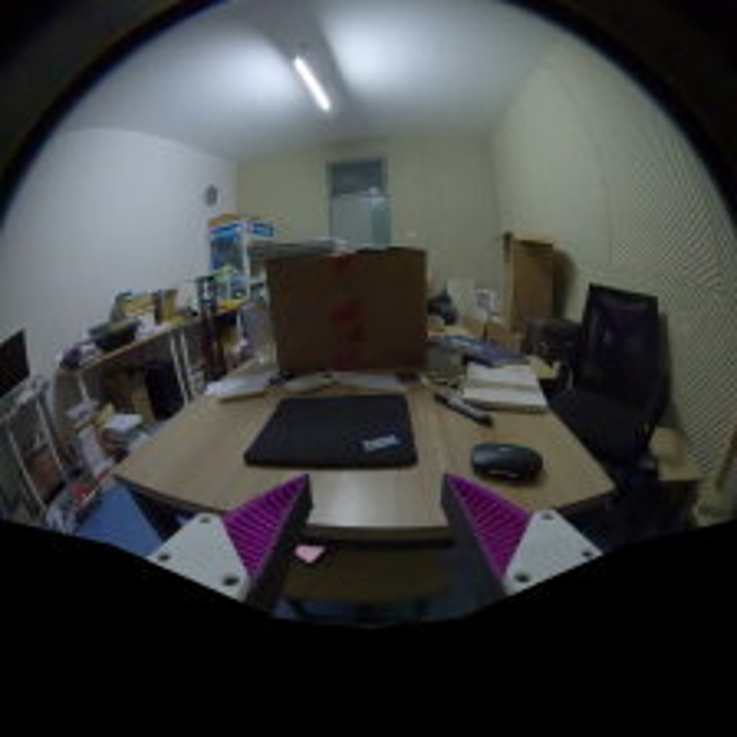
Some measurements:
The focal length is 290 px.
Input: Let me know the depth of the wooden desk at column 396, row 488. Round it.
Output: Approximately 33 cm.
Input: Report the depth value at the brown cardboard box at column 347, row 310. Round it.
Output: Approximately 71 cm.
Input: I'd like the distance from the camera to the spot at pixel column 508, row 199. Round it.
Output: Approximately 276 cm.
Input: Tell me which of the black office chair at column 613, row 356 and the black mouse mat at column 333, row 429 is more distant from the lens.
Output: The black office chair.
